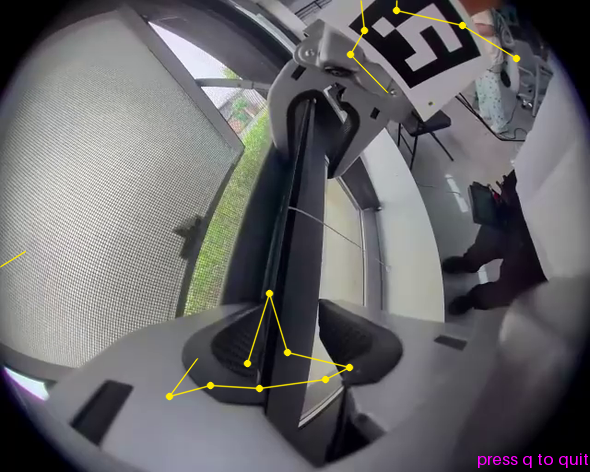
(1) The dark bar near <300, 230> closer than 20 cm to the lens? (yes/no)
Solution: Yes.
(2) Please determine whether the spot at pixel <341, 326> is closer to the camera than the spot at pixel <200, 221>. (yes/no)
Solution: Yes.
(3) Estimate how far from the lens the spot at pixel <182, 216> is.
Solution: Approx. 31.7 cm.
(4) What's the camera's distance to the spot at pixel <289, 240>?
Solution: Approx. 11.7 cm.
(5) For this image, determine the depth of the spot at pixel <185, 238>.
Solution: Approx. 30.5 cm.
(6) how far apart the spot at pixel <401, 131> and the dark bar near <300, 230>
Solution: Approx. 202.5 cm.
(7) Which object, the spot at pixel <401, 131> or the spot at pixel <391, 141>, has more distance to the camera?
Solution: The spot at pixel <401, 131>.
